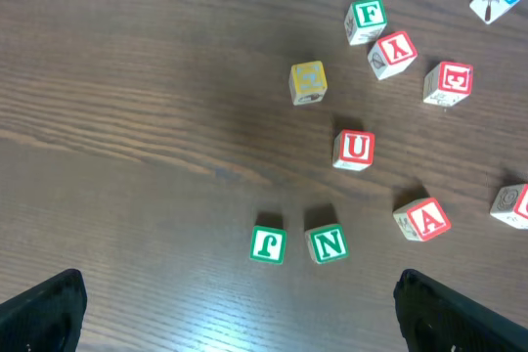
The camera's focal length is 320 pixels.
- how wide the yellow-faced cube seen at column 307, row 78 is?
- ~3.5 cm
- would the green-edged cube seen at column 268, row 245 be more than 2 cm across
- yes
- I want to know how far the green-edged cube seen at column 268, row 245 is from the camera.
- ~28.6 cm
